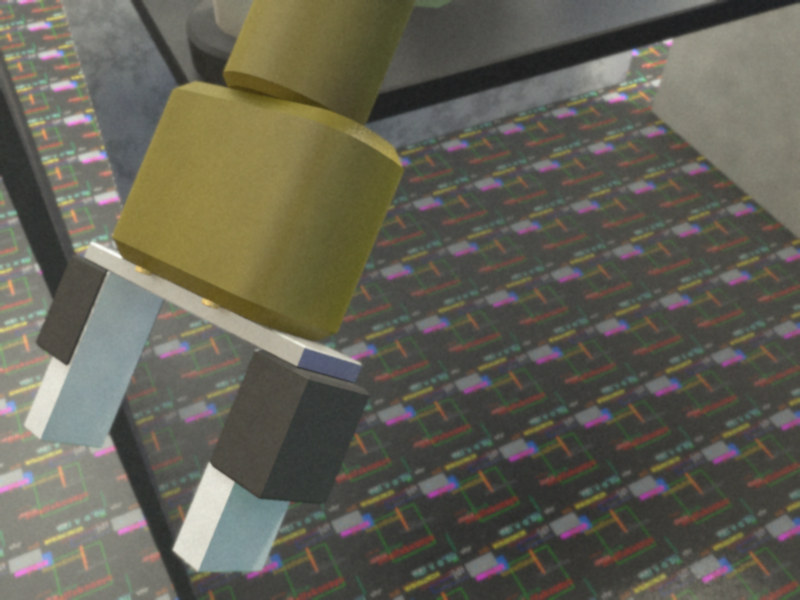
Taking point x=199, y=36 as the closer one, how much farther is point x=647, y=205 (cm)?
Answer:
131
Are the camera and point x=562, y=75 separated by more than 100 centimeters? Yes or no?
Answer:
yes
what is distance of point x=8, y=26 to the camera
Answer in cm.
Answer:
239
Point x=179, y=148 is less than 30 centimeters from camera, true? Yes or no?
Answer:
yes
